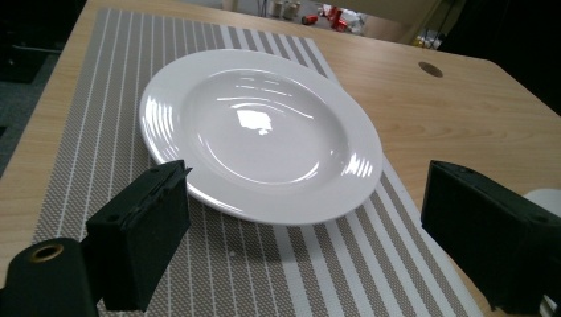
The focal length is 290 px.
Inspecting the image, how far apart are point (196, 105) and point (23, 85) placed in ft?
3.977

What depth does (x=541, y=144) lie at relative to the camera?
17.67 inches

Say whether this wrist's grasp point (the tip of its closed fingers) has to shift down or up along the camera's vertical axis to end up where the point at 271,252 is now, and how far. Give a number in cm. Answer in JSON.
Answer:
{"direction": "down", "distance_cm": 6.1}

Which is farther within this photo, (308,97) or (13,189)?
(308,97)

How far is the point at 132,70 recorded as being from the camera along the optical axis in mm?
294

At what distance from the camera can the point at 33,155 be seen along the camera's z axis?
0.674 feet

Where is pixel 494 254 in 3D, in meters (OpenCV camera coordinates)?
(0.050, 0.022, 0.066)

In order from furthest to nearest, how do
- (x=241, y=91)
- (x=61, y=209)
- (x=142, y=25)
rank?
(x=142, y=25)
(x=241, y=91)
(x=61, y=209)

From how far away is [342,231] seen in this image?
236mm

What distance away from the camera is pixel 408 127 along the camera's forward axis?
0.371 metres

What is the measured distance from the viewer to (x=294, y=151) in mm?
274

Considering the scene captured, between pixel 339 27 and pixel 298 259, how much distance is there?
101.37 inches

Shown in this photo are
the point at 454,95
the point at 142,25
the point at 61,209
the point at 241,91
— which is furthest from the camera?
the point at 454,95

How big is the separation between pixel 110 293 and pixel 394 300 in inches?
8.01

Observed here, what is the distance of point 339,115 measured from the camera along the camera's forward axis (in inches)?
11.47

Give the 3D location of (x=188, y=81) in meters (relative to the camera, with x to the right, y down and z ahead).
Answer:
(-0.083, -0.070, 0.258)

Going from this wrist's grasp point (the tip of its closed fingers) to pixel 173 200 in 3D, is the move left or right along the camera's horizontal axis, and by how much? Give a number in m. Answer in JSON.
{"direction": "left", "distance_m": 0.039}

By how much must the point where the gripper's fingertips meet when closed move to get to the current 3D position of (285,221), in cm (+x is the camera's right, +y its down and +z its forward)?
(-0.7, 3.3, 7.1)

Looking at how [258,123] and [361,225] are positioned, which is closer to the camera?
[361,225]

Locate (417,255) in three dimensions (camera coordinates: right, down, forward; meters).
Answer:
(0.115, 0.082, 0.241)

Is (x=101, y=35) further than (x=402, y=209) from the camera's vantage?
Yes

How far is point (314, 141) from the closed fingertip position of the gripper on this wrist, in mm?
178

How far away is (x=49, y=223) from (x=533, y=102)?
2.499ft

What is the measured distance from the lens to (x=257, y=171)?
9.57 inches

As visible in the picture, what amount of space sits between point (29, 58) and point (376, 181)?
1.486m

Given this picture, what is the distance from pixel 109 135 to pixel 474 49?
174.0 centimetres

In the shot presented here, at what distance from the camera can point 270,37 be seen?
0.427m
